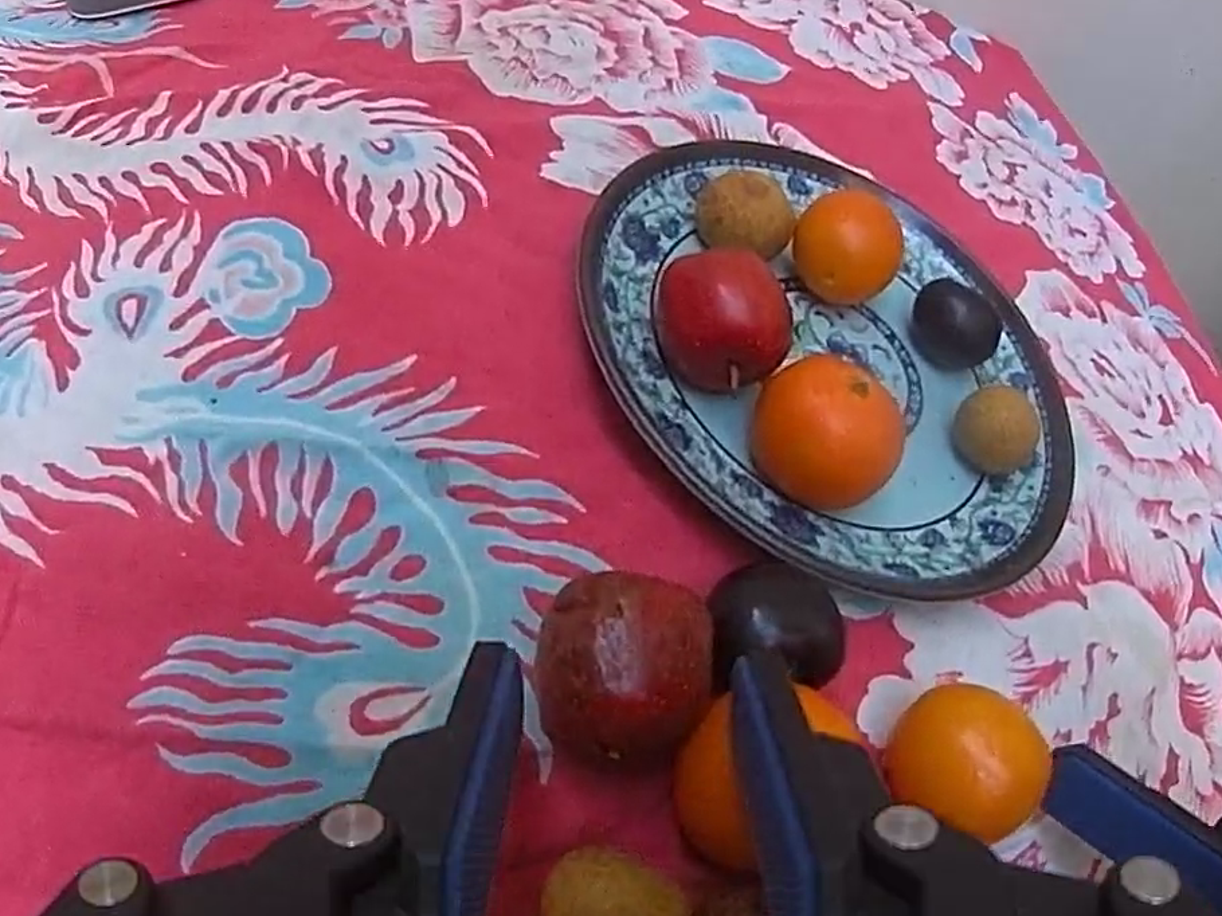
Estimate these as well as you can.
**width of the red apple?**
3 cm

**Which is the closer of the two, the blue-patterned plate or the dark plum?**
the dark plum

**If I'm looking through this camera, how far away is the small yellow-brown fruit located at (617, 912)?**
11 cm

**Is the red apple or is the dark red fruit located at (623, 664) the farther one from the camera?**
the red apple

